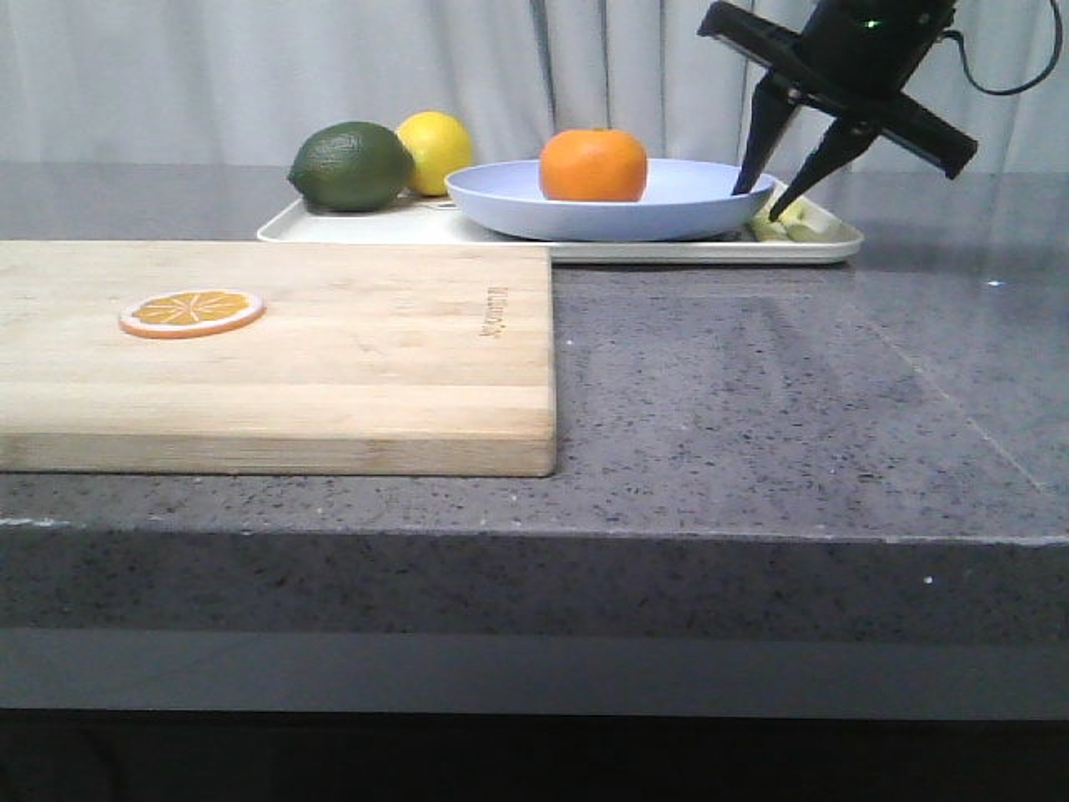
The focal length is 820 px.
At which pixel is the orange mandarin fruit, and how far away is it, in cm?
(575, 164), 53.2 cm
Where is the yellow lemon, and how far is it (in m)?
(440, 146), 0.643 m
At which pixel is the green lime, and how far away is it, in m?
(346, 166), 0.586 m
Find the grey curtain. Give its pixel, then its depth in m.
(82, 81), 0.803 m
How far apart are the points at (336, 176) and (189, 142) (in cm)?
33.5
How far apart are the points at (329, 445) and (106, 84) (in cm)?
72.4
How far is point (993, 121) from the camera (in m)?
0.837
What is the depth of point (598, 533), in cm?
24.6
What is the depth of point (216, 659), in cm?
28.9
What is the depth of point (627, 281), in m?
0.494
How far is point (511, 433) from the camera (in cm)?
26.6
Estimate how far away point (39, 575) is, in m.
0.254
